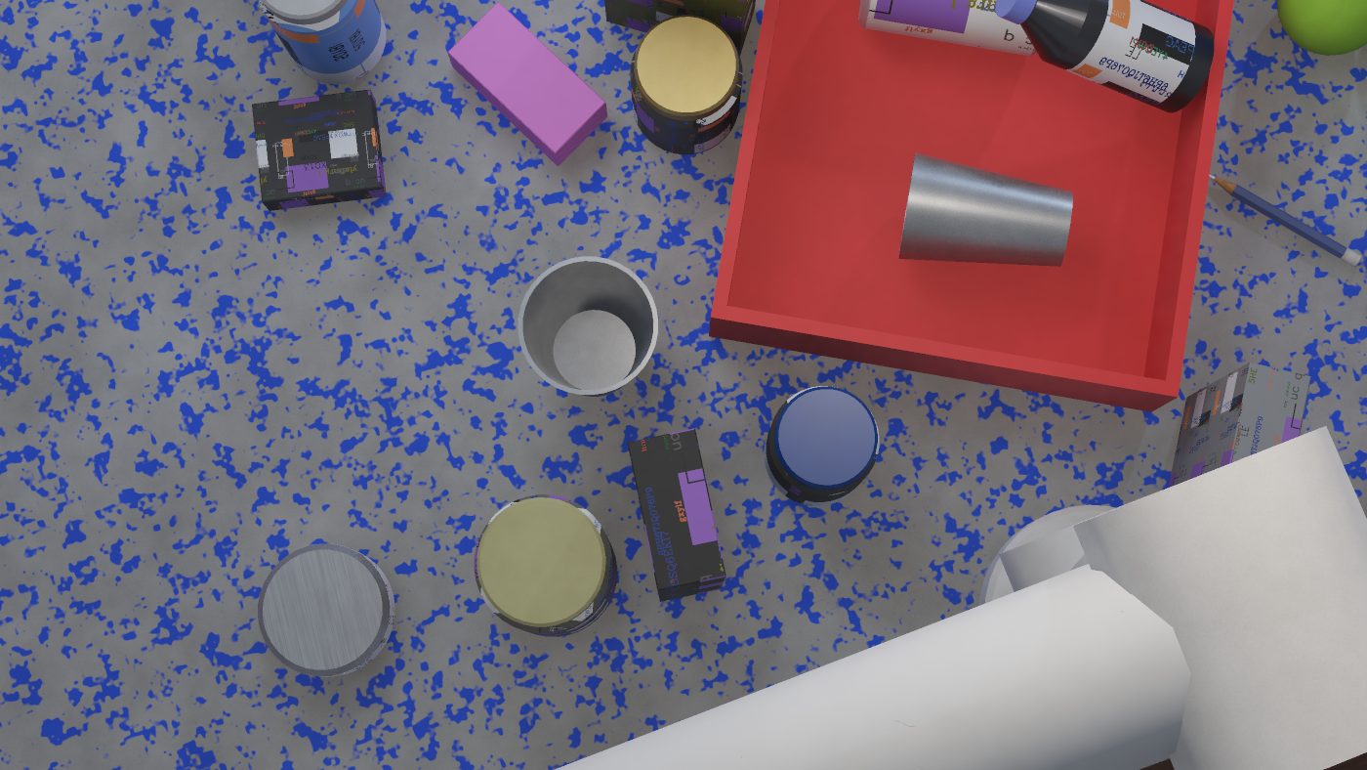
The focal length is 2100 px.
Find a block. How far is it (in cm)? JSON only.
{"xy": [527, 84], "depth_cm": 139.3}
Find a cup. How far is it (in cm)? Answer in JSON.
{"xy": [588, 325], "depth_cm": 140.4}
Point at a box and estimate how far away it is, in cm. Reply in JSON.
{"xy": [677, 514], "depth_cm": 121.8}
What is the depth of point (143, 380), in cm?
140.2
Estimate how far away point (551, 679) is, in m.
1.376
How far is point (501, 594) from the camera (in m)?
1.247
